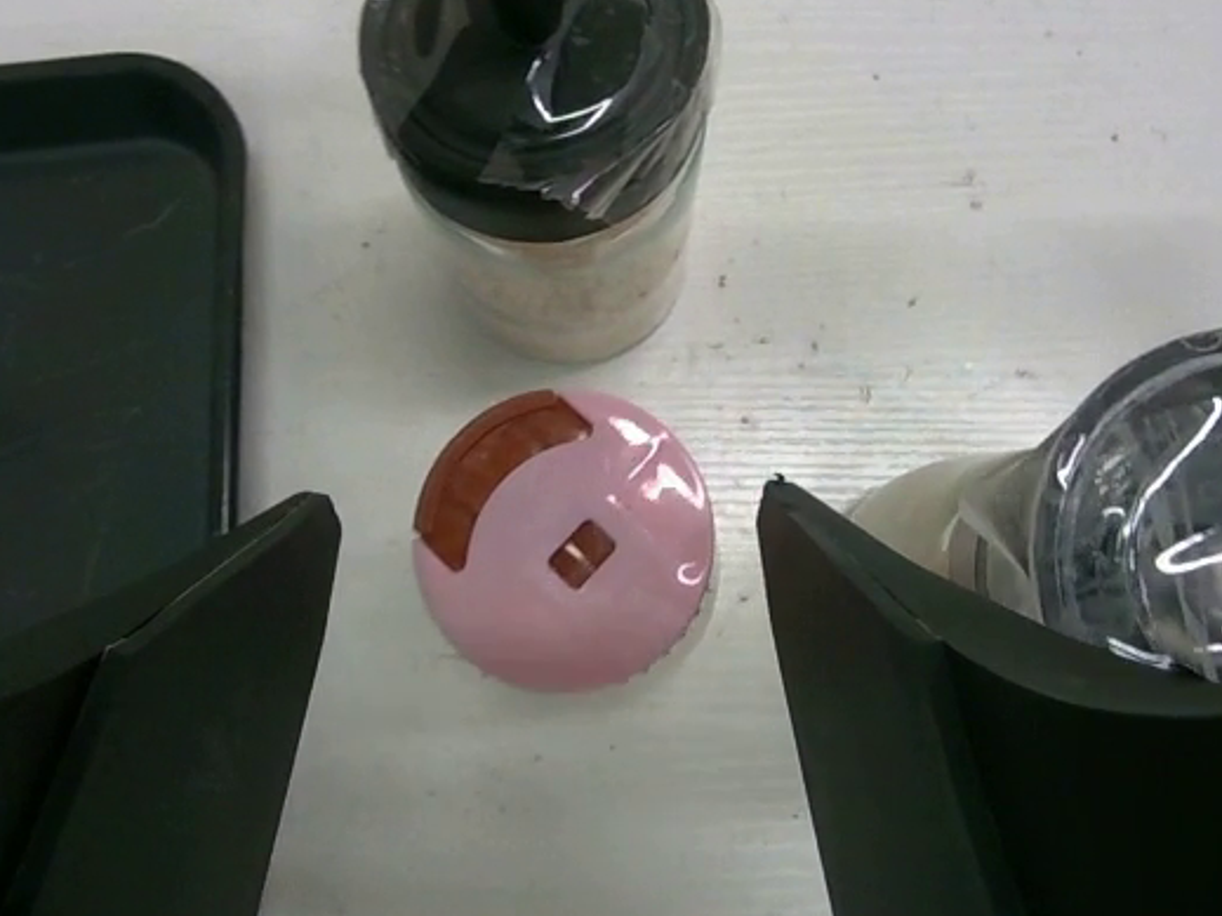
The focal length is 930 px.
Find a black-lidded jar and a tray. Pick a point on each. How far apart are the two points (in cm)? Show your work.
Black-lidded jar: at (549, 144), depth ~ 15.2 cm
Tray: at (31, 222), depth ~ 27.7 cm
Gap in the image plane ~ 16.0 cm
Depth gap = 27.7 - 15.2 = 12.5 cm
Total distance = sqrt(gap in the image plane**2 + depth gap**2) = sqrt(16.0**2 + 12.5**2) = 20.3 cm
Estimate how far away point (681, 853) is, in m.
0.23
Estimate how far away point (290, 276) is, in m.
0.27
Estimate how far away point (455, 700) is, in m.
0.24
